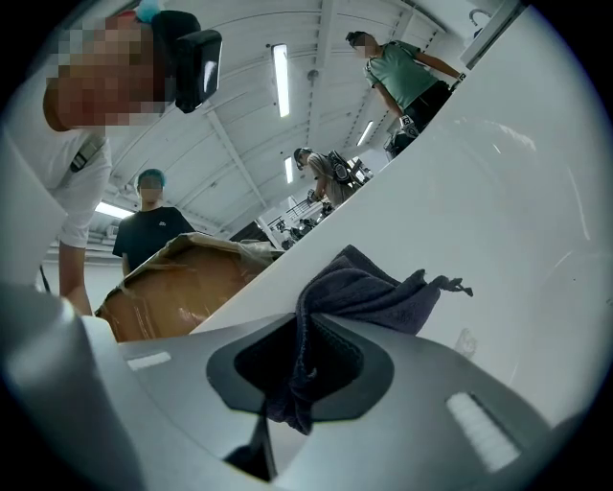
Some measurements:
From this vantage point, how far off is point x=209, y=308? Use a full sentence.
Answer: Measured from the camera, point x=209, y=308 is 16.1 centimetres away.
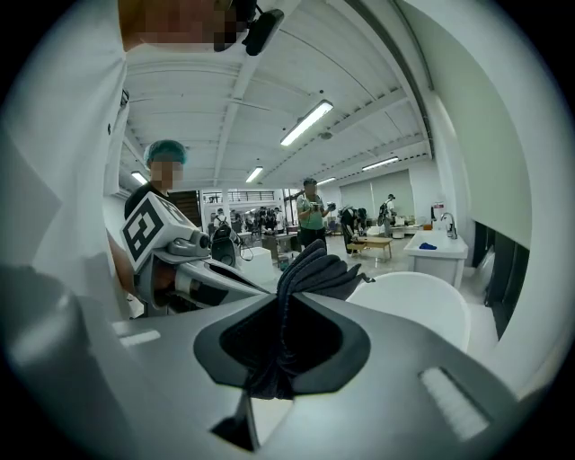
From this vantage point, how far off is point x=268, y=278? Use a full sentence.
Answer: Measured from the camera, point x=268, y=278 is 259.7 centimetres away.
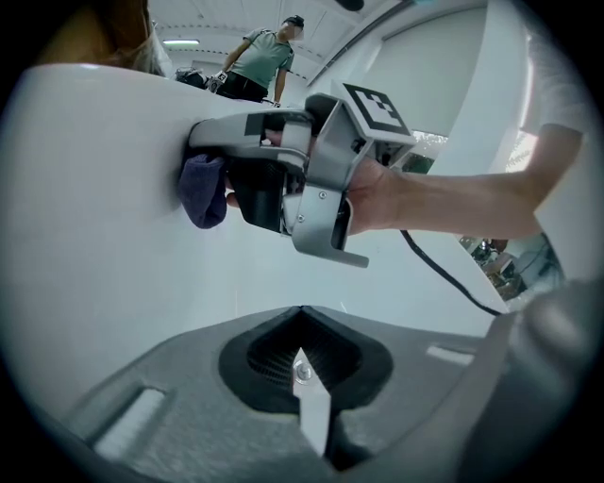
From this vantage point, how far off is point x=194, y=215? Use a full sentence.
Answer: Measured from the camera, point x=194, y=215 is 11.5 centimetres away.
